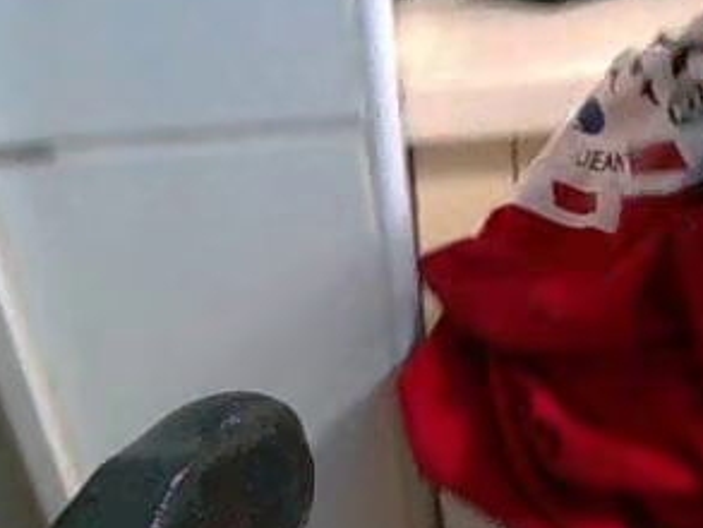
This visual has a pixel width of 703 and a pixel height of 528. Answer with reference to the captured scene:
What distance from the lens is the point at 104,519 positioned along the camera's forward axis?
0.07 m

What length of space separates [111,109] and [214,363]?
0.337 ft

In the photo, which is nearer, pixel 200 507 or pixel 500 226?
pixel 200 507

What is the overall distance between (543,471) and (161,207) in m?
0.16

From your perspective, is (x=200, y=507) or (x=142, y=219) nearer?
(x=200, y=507)

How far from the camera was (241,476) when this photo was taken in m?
0.09

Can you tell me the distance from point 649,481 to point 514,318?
0.246 ft

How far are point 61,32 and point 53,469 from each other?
0.17m

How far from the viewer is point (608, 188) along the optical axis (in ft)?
1.13

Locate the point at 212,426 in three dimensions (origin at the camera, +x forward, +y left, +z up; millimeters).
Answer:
(87, 12, -14)

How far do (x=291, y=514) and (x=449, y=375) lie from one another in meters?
0.27

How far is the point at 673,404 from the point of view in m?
0.31

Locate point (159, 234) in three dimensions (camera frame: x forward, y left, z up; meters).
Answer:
(0.350, 0.064, 0.010)

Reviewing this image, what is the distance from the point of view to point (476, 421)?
35.7 cm

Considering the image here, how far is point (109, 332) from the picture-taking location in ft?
1.22

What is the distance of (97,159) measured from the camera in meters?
0.34

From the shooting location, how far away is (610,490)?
0.31 m

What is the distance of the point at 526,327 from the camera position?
0.34 m

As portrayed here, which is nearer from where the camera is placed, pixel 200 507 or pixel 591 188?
pixel 200 507

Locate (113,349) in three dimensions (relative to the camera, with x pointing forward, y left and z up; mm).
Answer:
(375, 86, -32)

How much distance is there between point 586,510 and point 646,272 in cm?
8.3
